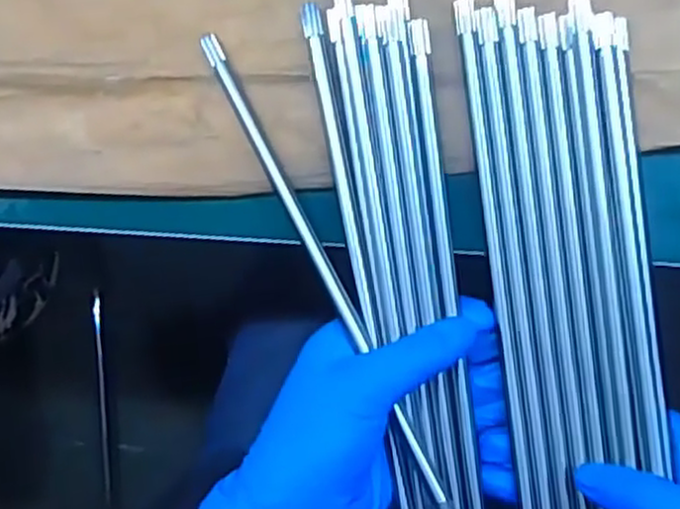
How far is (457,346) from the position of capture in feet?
1.01

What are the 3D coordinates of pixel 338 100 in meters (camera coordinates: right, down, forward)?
(-0.001, -0.065, 0.325)

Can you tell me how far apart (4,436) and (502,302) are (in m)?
1.06

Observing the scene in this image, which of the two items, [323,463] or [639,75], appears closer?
[323,463]

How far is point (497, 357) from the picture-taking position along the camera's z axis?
32.8 cm

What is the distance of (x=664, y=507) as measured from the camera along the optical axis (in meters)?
0.29

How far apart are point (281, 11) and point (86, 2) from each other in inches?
3.41

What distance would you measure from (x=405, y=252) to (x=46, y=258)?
87.6cm

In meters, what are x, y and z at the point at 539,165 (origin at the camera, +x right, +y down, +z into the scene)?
(0.084, -0.037, 0.321)

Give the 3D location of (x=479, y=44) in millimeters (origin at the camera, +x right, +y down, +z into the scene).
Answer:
(58, -87, 320)

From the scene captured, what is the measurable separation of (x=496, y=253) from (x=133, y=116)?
0.17 metres

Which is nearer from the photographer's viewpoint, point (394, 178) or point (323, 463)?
point (323, 463)

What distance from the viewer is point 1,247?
921 mm

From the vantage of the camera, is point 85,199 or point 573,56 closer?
point 573,56

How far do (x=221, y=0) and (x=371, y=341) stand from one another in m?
0.16

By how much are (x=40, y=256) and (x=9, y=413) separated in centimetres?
29.0

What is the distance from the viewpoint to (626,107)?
1.018 feet

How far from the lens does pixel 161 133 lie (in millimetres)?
341

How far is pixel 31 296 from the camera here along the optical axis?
1057mm

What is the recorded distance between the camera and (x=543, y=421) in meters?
0.33

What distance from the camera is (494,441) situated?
1.100 ft
